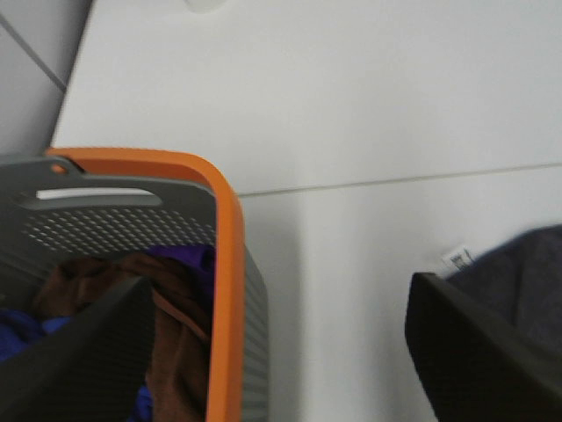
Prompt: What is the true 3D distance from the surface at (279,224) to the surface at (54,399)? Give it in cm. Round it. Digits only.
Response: 38

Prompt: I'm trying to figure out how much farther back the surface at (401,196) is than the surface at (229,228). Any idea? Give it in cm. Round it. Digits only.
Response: 20

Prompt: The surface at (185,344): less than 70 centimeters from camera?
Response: yep

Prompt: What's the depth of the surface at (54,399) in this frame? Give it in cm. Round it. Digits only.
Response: 7

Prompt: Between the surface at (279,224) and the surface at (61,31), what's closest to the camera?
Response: surface at (279,224)

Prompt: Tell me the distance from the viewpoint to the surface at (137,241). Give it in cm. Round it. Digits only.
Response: 40

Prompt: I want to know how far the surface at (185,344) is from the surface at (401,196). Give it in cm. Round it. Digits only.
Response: 25

